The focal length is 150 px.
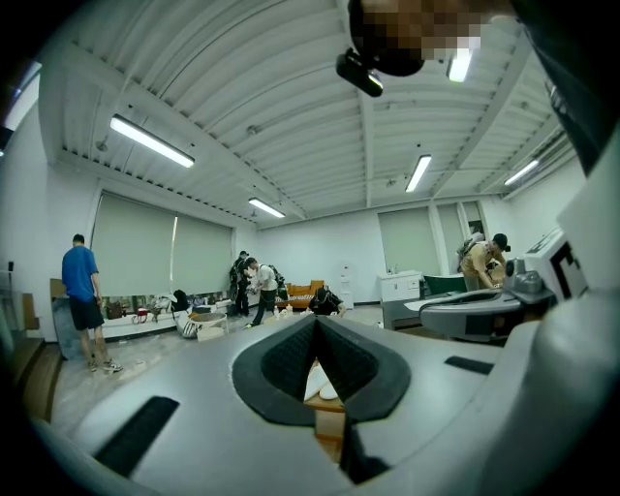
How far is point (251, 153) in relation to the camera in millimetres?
1835

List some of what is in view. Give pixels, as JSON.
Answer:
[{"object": "slippers", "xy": [317, 380]}]

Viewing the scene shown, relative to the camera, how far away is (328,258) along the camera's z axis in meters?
4.080

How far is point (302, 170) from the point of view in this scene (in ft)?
7.946

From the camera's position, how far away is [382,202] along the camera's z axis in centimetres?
366.8

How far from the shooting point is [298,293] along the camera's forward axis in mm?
4045

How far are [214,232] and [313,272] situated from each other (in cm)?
300.2

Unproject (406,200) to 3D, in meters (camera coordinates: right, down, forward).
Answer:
(2.470, -1.251, 3.468)

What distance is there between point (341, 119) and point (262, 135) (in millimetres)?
1013

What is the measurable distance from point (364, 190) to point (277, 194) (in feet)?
6.542

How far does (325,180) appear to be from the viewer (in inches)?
109.23

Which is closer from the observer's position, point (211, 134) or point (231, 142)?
point (211, 134)

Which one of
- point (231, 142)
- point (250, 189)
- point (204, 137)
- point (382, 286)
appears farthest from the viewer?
point (382, 286)

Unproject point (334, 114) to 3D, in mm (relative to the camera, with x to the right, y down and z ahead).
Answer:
(242, -1558, 1380)

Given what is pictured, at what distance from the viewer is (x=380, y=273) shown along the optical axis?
360.5cm

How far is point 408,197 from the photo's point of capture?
3454mm

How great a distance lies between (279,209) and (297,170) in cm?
170.9

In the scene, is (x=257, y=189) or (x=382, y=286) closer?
(x=257, y=189)
